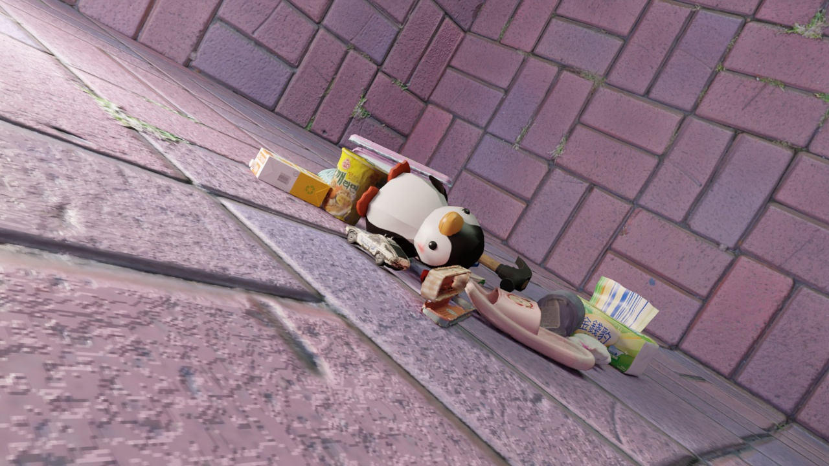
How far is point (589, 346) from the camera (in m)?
1.020
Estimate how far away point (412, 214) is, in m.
0.843
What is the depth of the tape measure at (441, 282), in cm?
87.8
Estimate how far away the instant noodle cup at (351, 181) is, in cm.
101.5
